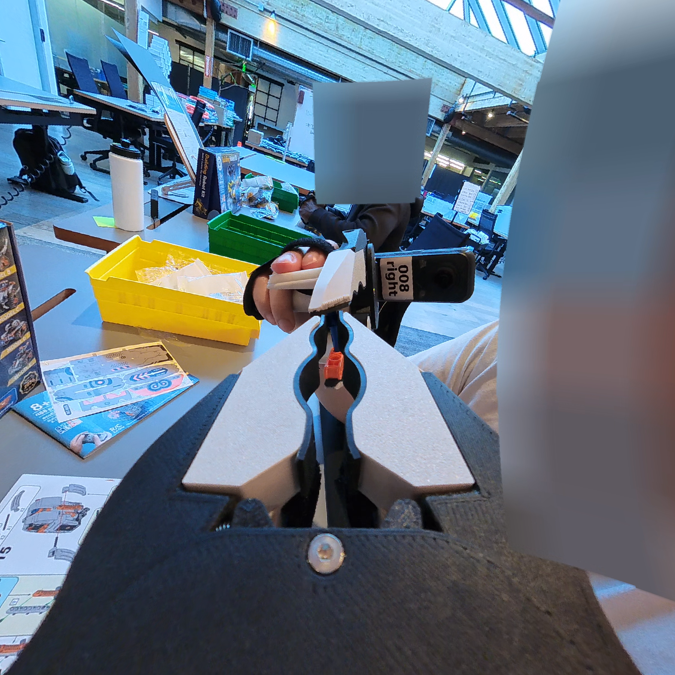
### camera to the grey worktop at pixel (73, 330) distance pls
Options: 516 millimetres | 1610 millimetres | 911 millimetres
516 millimetres

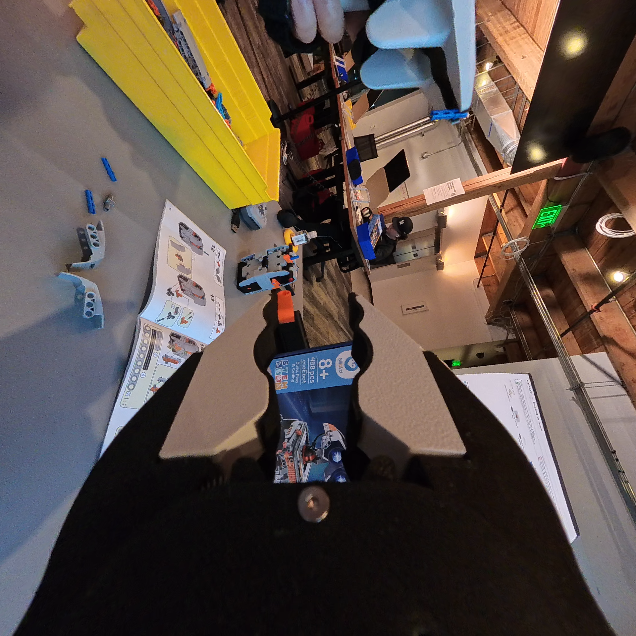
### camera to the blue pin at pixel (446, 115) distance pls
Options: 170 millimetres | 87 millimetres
170 millimetres

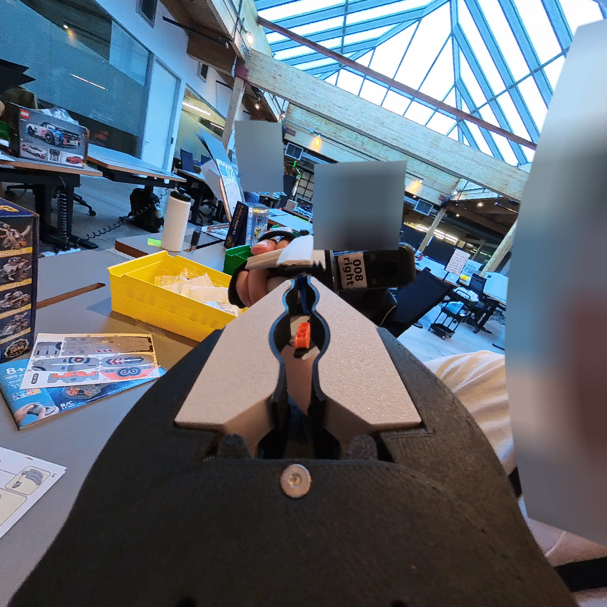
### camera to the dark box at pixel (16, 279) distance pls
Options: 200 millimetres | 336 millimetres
336 millimetres

